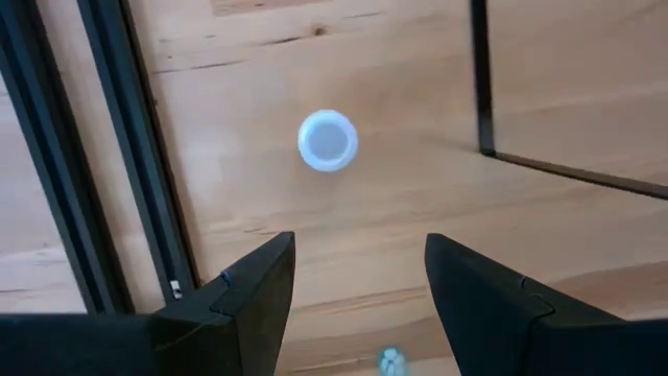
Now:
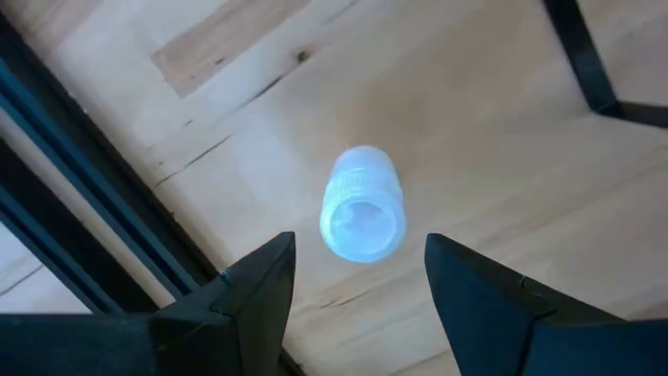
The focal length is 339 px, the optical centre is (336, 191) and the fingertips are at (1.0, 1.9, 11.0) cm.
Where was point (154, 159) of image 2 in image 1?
[165, 51]
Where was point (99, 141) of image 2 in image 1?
[127, 16]
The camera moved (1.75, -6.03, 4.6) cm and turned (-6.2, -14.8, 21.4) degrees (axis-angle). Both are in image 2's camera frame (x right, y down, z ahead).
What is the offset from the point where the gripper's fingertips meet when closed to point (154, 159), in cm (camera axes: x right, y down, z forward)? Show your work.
Match in image 1: (165, 51)
Lens distortion: small
With the camera's turn undone = (165, 51) rotated by (6.2, 14.8, -21.4) degrees = (216, 78)
Parallax in y = 78 − 159 = -81 px
Pixels from centre = 78 − 191 = -113 px
Depth = (focal length × move down − pixels from centre × move ahead) ÷ parallax = (339 × (-6.03) − (-113) × 4.6) ÷ (-81) = (-2044.17 − (-519.8)) ÷ (-81) = -1524.37 ÷ (-81) = 18.8 cm
Right of the camera = (x − centre x) × depth ÷ focal length = (154 − 336) × 18.8 ÷ 339 = -10.1 cm
Down from the camera = (y − centre y) × depth ÷ focal length = (159 − 191) × 18.8 ÷ 339 = -1.8 cm
From the fingertips = (right, down, depth) − fingertips = (-10.1, -1.8, 18.8) − (1.0, 1.9, 11.0) = (-11.1, -3.7, 7.8) cm
Would closing now pinch that exact spot? no
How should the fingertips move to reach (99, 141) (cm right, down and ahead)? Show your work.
Match in image 1: (127, 16)
Lens distortion: small
With the camera's turn undone = (127, 16) rotated by (6.2, 14.8, -21.4) degrees = (176, 63)
Parallax in y = 63 − 141 = -78 px
Pixels from centre = 63 − 191 = -128 px
Depth = (focal length × move down − pixels from centre × move ahead) ÷ parallax = (339 × (-6.03) − (-128) × 4.6) ÷ (-78) = (-2044.17 − (-588.8)) ÷ (-78) = -1455.37 ÷ (-78) = 18.7 cm
Right of the camera = (x − centre x) × depth ÷ focal length = (99 − 336) × 18.7 ÷ 339 = -13.1 cm
Down from the camera = (y − centre y) × depth ÷ focal length = (141 − 191) × 18.7 ÷ 339 = -2.8 cm
From the fingertips = (right, down, depth) − fingertips = (-13.1, -2.8, 18.7) − (1.0, 1.9, 11.0) = (-14.1, -4.7, 7.7) cm
Would closing now pinch that exact spot? no
